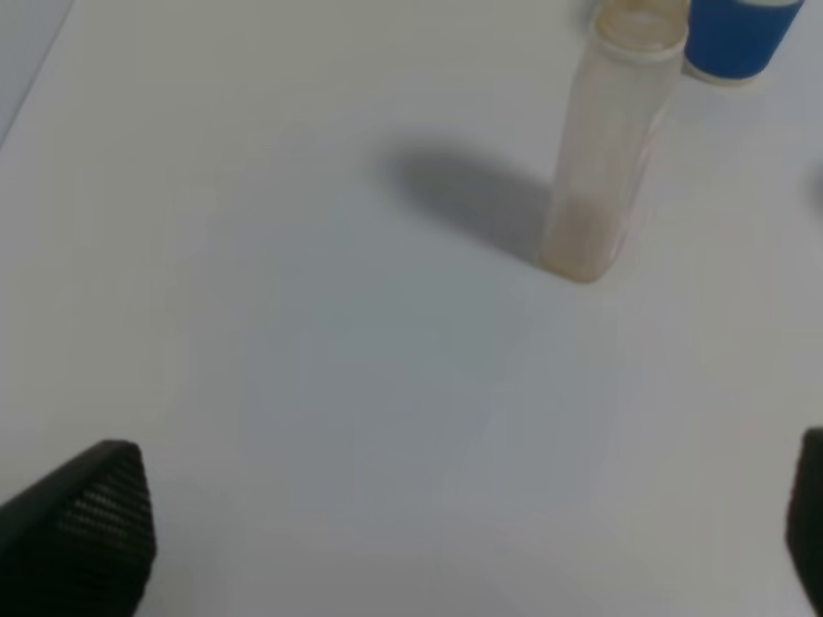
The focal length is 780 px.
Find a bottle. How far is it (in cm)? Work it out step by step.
Location: (633, 61)
Edges: (566, 121), (649, 146)
Apparent size = √((649 - 566)² + (146 - 121)²) = 87 px
Actual size ≈ 3.8 cm
Distance = focal length · actual size / apparent size = 780 · 3.8 / 87 = 34.1 cm
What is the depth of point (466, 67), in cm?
52.0
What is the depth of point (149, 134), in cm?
47.7
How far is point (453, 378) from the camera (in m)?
0.365
